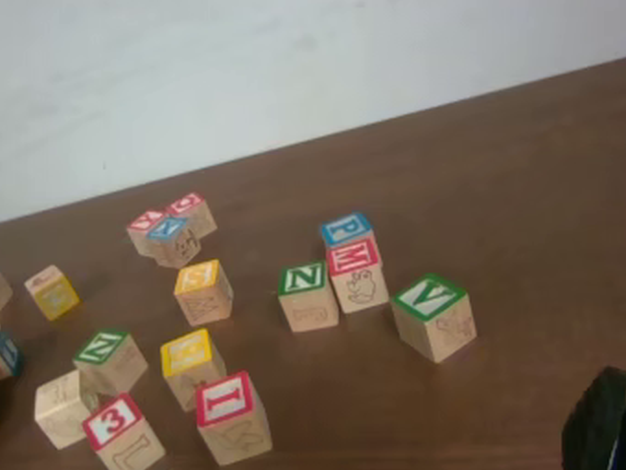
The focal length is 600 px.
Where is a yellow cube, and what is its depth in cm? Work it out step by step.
Pixel: (52, 288)
Opposite edges: (40, 273), (66, 312)
Span in pixels = sqrt((66 - 40)^2 + (312 - 273)^2) = 47 px
Actual span: about 3.9 cm
Distance from the camera = focal length * actual span / span in pixels = 600 * 3.9 / 47 = 49.8 cm
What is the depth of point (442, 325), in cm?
30.8
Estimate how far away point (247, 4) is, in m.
0.567
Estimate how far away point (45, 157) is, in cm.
70.6
